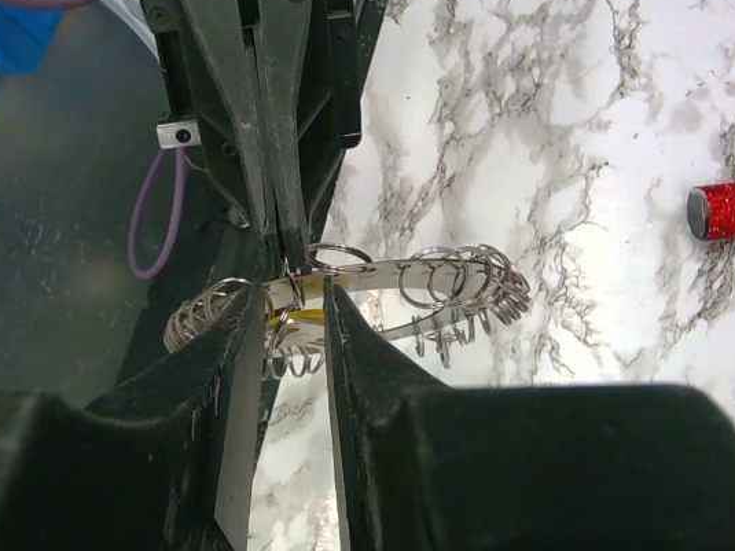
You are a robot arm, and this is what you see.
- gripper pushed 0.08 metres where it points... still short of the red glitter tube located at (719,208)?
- Yes.
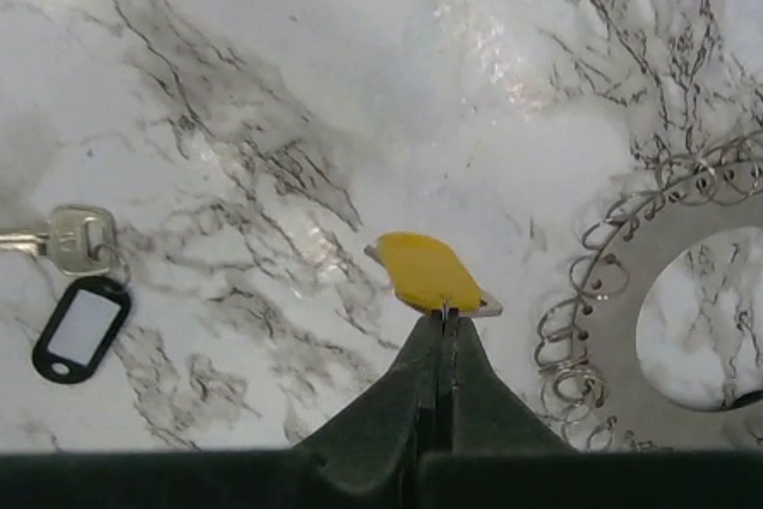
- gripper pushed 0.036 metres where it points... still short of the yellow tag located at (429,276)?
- No.
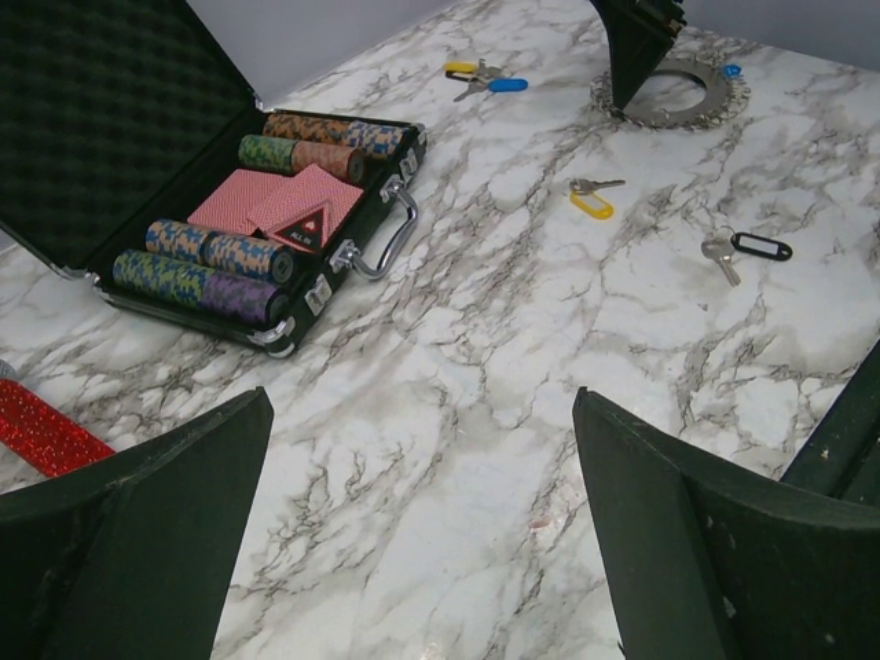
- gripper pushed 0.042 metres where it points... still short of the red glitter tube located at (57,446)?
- Yes.
